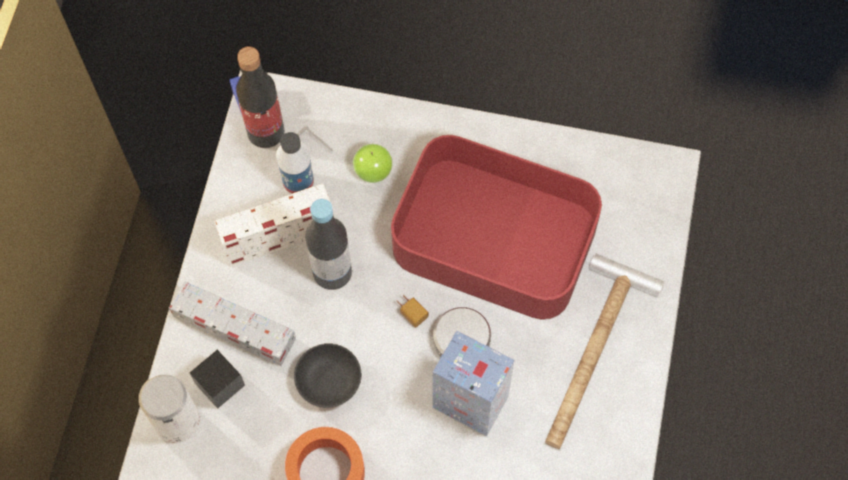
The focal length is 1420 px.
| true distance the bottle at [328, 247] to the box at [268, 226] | 13 centimeters. |
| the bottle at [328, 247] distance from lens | 200 centimeters. |
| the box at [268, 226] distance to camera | 208 centimeters. |
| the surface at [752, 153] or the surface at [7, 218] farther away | The surface at [752, 153]. |
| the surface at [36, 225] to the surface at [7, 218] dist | 13 centimeters. |
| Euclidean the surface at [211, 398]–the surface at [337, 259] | 27 centimeters. |
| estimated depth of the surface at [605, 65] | 299 centimeters. |
